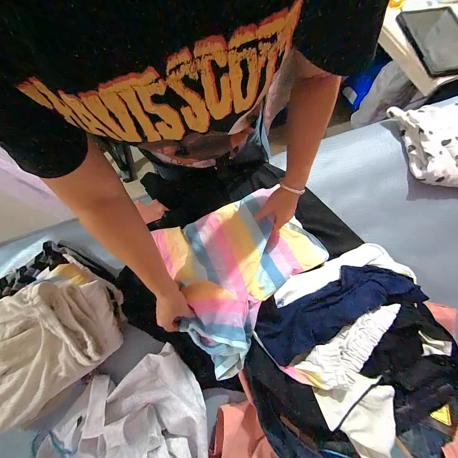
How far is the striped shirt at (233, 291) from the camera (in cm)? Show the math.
Endpoints: (179, 330), (309, 233)
Real size ~ 38.9 cm
Size in the image = sqrt((309 - 179)**2 + (330 - 233)**2) = 162 px
Focal length ~ 200 px
Depth = focal length * real size / size in the image = 200 * 38.9 / 162 = 48.0 cm
